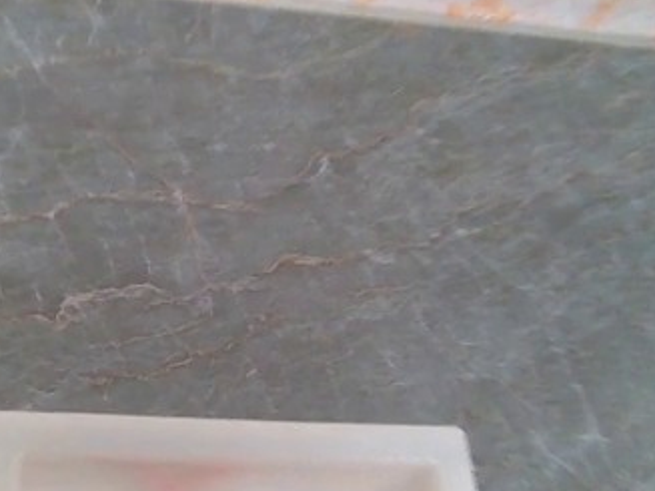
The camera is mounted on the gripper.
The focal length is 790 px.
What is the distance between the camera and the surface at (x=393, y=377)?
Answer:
29.8 cm.
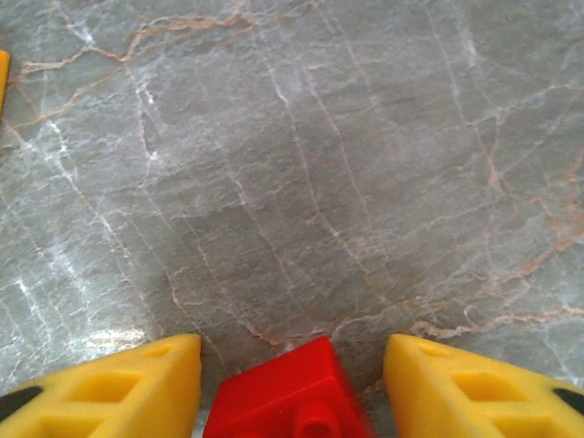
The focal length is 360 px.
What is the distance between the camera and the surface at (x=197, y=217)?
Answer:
8.8 cm.
